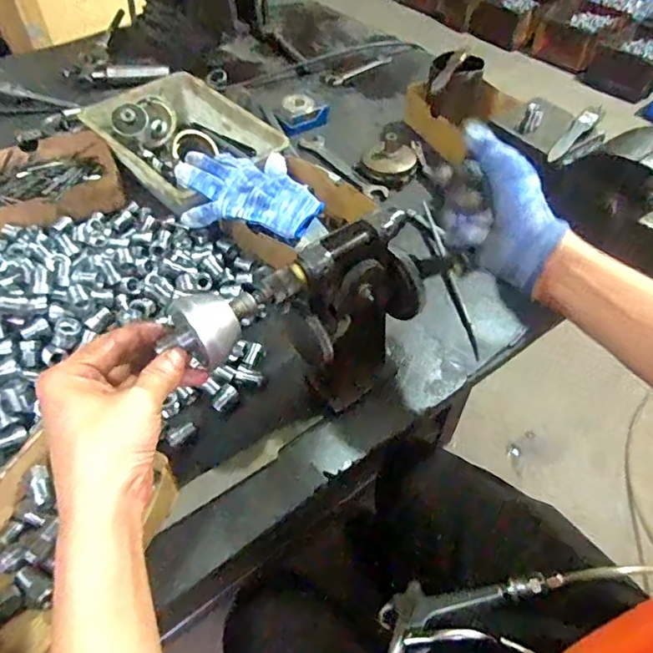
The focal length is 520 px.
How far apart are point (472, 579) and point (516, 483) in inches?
24.57

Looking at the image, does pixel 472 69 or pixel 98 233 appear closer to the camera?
pixel 98 233

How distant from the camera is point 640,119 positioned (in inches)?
86.46

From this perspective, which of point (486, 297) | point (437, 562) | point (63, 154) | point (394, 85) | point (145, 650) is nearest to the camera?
point (145, 650)

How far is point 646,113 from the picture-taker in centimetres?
215.7

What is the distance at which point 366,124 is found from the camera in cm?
81.6

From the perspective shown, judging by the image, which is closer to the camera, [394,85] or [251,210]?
[251,210]

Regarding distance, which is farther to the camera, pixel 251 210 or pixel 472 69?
pixel 472 69

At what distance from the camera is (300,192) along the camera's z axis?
0.619 meters

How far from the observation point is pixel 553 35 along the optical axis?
222.1cm

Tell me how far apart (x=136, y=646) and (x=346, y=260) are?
0.904 ft

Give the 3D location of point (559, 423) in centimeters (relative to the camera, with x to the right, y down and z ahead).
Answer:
(50.6, 21.1, 112.8)

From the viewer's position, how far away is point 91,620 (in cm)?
23.7

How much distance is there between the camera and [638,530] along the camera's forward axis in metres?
1.016

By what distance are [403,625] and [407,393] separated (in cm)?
22.6

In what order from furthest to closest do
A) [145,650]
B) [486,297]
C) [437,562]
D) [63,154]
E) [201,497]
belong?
[63,154] → [486,297] → [437,562] → [201,497] → [145,650]

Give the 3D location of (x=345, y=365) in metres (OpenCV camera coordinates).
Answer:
(0.019, 0.039, 0.524)

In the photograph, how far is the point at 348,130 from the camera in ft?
2.637

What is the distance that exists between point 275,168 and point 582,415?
0.866 m

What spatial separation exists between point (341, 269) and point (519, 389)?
88.8 cm

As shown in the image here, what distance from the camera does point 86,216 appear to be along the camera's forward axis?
2.114 feet

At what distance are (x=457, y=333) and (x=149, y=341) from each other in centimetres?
34.8

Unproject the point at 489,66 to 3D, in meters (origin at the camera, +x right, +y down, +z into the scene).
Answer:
(0.717, -1.142, 2.286)
